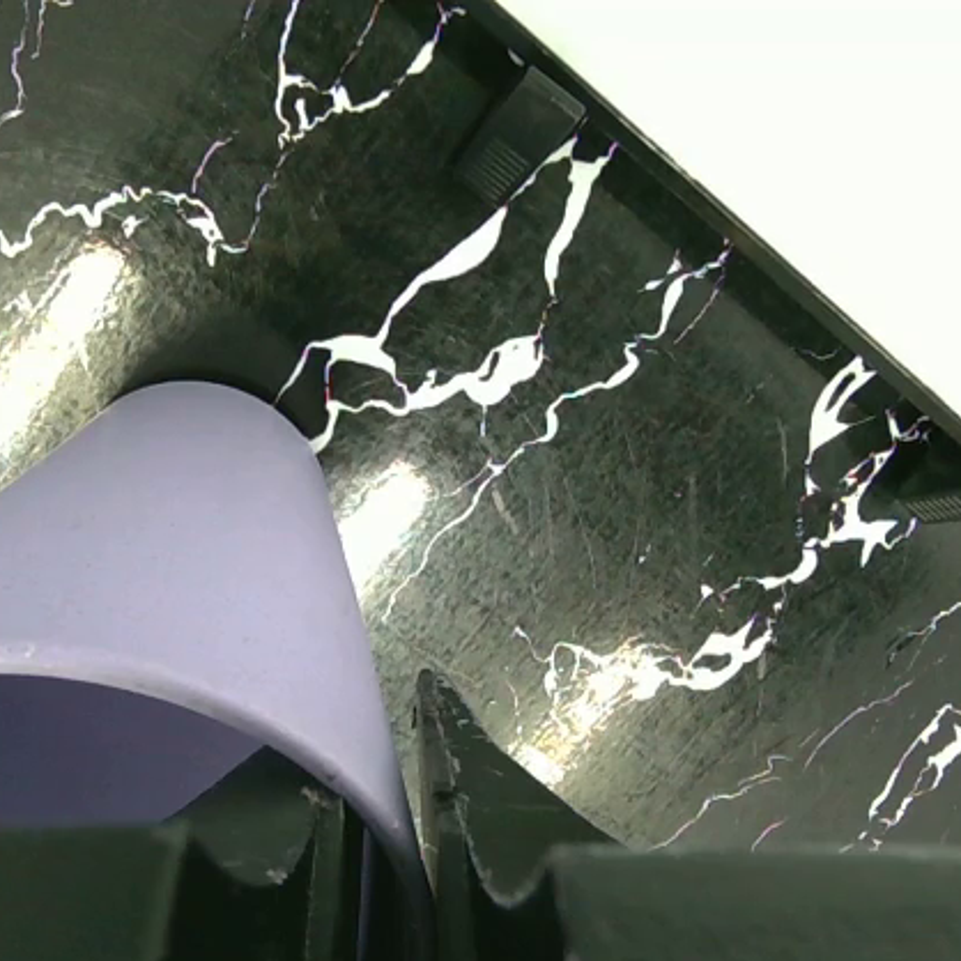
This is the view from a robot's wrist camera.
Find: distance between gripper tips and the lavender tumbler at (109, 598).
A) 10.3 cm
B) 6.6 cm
B

